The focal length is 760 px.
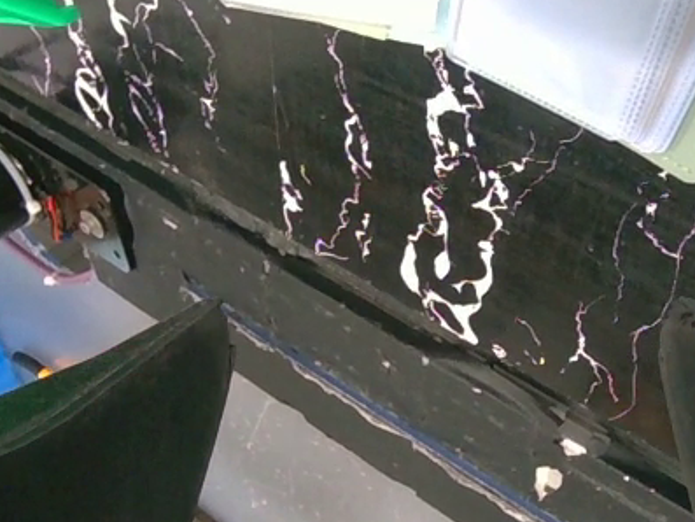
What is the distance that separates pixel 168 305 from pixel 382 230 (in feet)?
0.776

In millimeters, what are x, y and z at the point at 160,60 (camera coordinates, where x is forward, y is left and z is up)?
(335, 79, 87)

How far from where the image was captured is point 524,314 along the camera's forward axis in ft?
0.907

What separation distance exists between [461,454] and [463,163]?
17.9 cm

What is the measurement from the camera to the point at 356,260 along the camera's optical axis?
327 mm

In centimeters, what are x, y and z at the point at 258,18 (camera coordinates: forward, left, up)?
(27.6, 3.2, 8.8)

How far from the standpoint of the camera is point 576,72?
0.180m

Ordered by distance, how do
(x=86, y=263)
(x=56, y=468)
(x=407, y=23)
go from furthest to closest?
(x=86, y=263) > (x=407, y=23) > (x=56, y=468)

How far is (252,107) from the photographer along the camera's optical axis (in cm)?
31.1

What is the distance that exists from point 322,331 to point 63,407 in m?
0.301

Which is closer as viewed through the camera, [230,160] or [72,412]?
[72,412]

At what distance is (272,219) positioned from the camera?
0.354 m

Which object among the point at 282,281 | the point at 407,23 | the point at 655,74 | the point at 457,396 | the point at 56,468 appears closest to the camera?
the point at 56,468

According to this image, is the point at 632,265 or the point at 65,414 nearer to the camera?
the point at 65,414

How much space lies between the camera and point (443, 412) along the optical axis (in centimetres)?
36.3

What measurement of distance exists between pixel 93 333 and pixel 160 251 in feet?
0.662

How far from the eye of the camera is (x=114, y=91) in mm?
379

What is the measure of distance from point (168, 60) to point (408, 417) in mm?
204

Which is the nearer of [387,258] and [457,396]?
[387,258]

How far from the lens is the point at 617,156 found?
0.682 feet

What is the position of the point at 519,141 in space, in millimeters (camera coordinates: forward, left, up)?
(229, -53, 37)

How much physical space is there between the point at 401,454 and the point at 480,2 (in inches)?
10.87

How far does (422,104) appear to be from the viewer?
247 millimetres
